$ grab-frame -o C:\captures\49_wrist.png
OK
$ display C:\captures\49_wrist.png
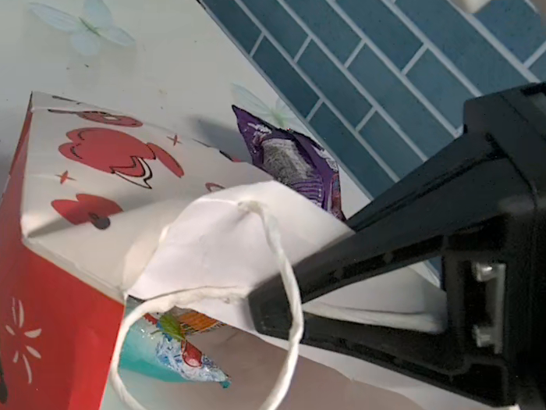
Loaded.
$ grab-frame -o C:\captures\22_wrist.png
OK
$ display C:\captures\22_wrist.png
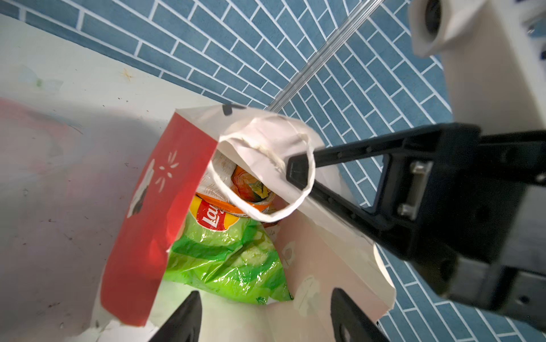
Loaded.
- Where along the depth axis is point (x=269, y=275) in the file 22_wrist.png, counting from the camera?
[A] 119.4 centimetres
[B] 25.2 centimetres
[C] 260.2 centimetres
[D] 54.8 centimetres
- [B] 25.2 centimetres
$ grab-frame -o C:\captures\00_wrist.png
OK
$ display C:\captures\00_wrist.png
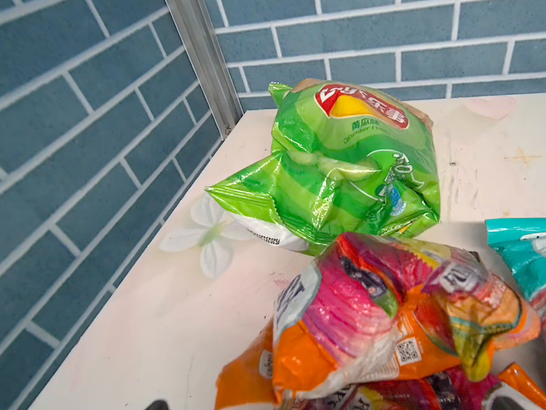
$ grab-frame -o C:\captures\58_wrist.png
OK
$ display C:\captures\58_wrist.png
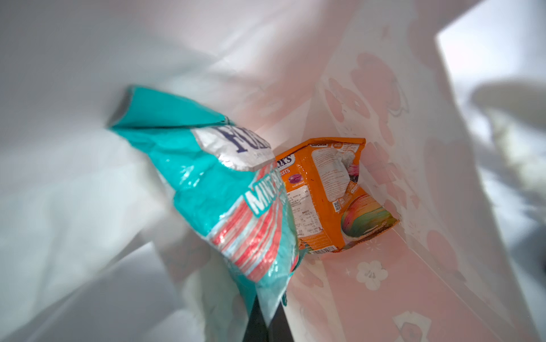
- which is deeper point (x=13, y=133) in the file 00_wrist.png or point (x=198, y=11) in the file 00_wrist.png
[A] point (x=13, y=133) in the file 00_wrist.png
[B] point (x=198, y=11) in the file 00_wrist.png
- [B] point (x=198, y=11) in the file 00_wrist.png
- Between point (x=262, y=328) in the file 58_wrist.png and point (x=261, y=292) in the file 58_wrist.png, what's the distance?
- 1.5 centimetres
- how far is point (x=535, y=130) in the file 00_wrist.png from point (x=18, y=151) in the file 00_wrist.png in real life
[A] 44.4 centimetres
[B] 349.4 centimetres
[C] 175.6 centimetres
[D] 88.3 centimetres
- [A] 44.4 centimetres
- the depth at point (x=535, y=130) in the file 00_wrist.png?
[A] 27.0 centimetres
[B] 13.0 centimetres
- [A] 27.0 centimetres
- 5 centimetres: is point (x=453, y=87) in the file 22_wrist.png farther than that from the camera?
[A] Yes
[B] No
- [A] Yes
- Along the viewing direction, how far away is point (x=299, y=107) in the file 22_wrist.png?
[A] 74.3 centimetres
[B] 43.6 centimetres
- [A] 74.3 centimetres
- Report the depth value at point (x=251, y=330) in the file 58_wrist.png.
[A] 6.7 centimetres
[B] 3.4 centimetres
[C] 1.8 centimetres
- [A] 6.7 centimetres
